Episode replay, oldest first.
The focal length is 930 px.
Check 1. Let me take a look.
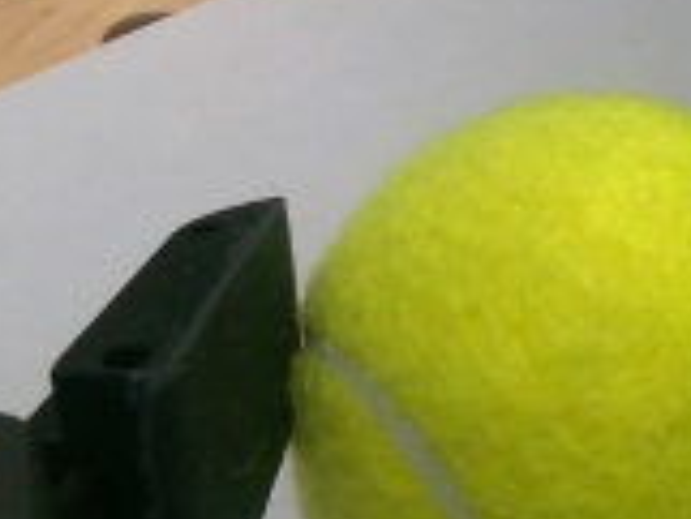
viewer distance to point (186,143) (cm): 37
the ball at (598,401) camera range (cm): 6
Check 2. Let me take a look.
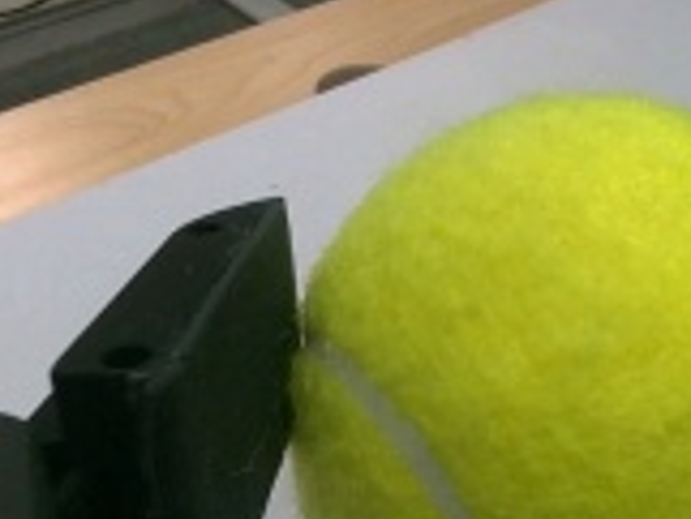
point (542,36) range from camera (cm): 49
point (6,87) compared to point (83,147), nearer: point (83,147)
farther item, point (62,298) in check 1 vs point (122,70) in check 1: point (122,70) in check 1
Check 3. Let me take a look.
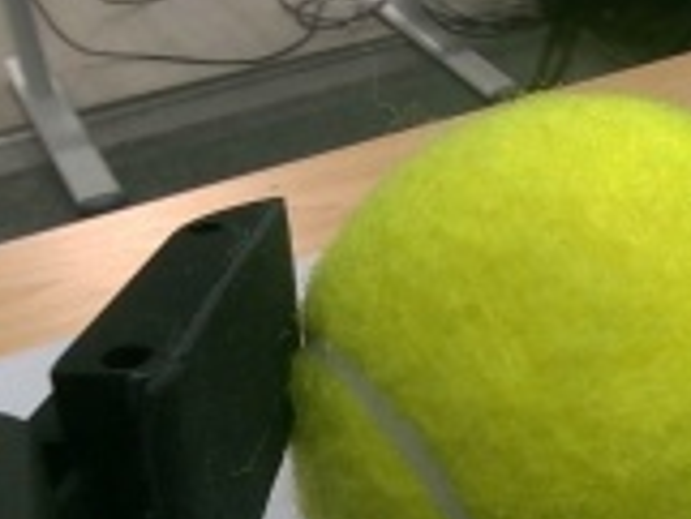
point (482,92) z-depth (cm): 188
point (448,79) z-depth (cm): 198
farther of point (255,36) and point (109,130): point (255,36)
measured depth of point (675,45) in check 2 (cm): 49
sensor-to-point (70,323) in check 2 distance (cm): 34
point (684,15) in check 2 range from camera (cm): 51
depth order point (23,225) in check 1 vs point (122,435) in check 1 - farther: point (23,225) in check 1
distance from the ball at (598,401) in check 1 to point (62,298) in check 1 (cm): 27
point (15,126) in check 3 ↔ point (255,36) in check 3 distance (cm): 56
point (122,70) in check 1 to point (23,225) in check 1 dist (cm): 9
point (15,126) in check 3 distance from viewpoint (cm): 183
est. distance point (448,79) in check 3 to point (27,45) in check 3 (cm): 78
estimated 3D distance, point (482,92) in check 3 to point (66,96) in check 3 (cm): 78
